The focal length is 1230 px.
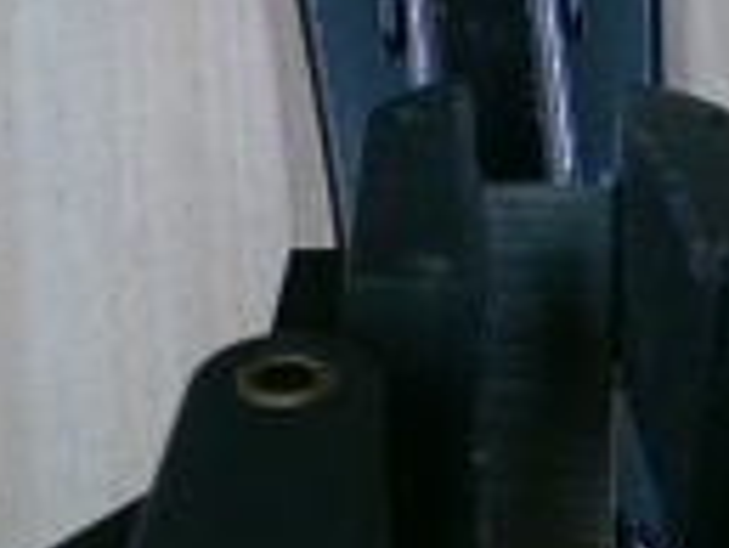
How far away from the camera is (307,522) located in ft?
0.203

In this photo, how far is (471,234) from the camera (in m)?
0.080

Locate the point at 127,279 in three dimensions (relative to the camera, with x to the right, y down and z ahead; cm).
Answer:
(-3.2, 0.0, 17.2)

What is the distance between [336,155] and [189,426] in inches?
3.63

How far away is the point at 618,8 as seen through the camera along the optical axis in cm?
15.3

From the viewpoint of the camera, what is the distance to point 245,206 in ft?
0.563

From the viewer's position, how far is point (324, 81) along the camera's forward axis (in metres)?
0.159

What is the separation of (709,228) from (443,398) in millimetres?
20

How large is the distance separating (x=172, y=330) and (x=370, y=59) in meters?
0.046

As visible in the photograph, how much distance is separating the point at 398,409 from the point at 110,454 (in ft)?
0.323

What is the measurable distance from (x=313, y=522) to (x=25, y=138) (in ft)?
0.420

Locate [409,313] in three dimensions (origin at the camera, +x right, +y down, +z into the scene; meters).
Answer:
(0.003, 0.002, 0.076)

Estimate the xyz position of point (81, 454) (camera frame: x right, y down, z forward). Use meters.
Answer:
(-0.037, 0.023, 0.170)

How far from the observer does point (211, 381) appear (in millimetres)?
73

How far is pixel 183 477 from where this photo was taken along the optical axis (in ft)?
0.213

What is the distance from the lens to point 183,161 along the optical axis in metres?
0.174

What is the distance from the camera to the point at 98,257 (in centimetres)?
17.3
